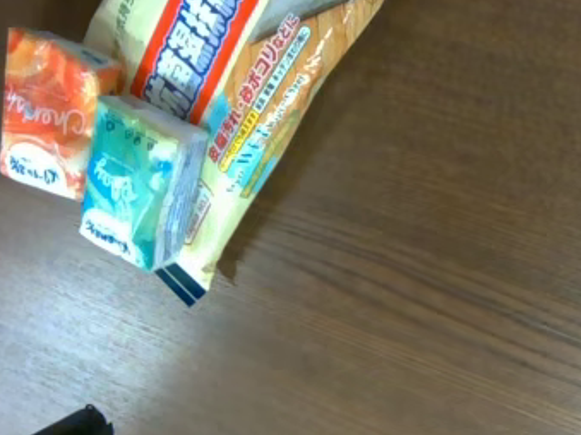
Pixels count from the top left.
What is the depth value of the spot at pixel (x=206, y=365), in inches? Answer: The spot at pixel (x=206, y=365) sits 13.4 in from the camera.
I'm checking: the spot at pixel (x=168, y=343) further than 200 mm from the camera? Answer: yes
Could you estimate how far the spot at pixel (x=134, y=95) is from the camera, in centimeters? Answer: The depth of the spot at pixel (x=134, y=95) is 30.1 cm.
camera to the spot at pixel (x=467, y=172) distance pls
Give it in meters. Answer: The distance between the lens and the spot at pixel (x=467, y=172) is 0.255 m.
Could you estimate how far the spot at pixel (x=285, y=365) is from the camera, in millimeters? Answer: Relative to the camera, the spot at pixel (x=285, y=365) sits at a depth of 317 mm.
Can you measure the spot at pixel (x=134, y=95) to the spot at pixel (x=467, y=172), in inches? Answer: The vector from the spot at pixel (x=134, y=95) to the spot at pixel (x=467, y=172) has a length of 6.8 in.
